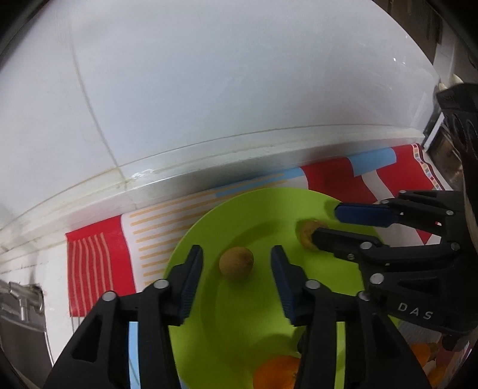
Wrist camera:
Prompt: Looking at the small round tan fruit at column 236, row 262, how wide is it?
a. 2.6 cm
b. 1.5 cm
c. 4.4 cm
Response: a.

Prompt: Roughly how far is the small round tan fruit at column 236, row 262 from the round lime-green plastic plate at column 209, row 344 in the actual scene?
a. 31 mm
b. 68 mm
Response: b.

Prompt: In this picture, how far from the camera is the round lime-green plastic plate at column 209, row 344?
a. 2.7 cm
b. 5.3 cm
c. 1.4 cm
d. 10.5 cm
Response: d.

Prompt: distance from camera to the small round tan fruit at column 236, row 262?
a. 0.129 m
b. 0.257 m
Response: a.

